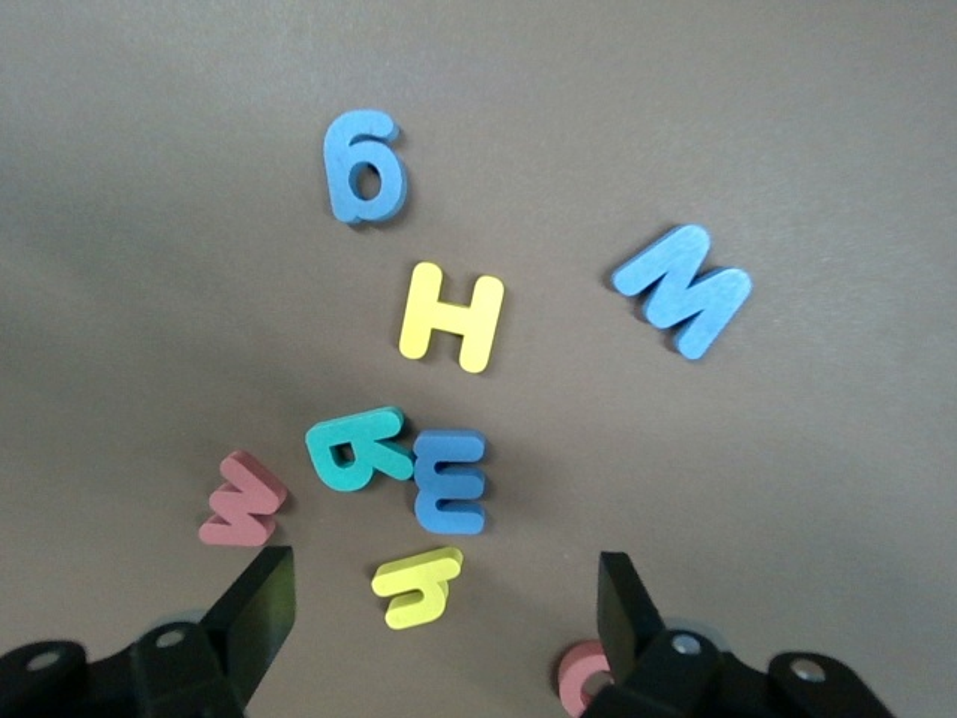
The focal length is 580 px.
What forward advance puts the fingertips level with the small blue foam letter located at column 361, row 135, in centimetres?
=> 2.6cm
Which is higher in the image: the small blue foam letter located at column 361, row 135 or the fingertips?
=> the small blue foam letter located at column 361, row 135
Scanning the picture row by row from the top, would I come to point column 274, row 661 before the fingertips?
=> no
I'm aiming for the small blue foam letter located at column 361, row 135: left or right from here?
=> left
